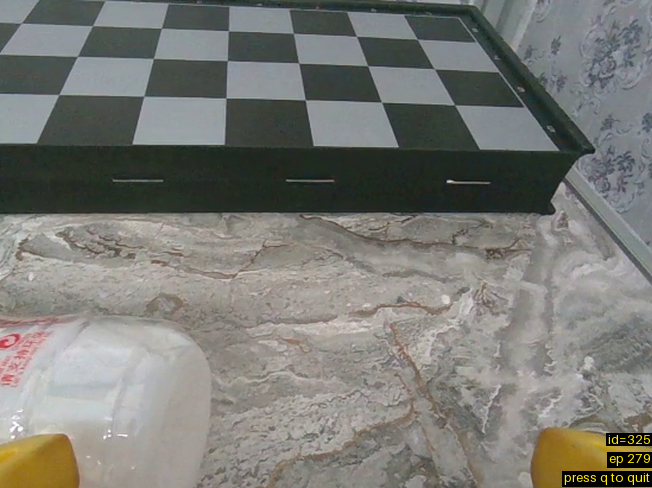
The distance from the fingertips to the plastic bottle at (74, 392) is 5.2 centimetres.
